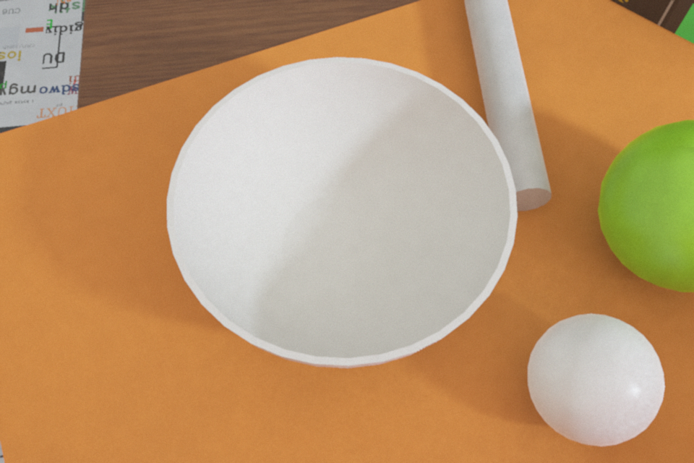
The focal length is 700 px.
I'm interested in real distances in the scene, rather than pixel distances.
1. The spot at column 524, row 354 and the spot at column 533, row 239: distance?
About 6.4 centimeters apart.
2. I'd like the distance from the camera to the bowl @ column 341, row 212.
37.4 centimeters or so.
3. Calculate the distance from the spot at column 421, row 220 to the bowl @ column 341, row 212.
Close to 4.3 centimeters.
